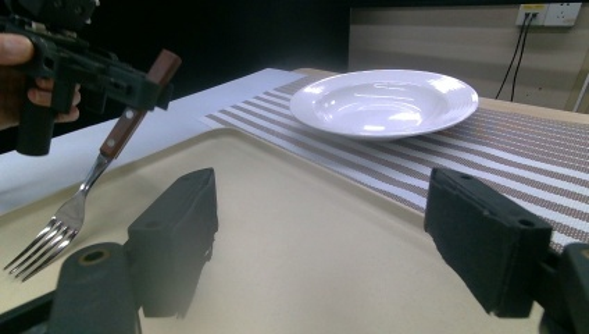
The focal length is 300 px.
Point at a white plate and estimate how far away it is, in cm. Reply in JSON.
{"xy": [384, 105], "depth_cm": 40.0}
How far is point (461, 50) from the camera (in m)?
1.333
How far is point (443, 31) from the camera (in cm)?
134.9
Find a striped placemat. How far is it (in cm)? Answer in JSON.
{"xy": [524, 152], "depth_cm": 28.7}
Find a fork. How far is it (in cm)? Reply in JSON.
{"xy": [60, 231], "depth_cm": 23.8}
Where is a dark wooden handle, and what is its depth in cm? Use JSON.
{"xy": [166, 64], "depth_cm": 24.2}
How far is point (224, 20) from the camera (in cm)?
88.1
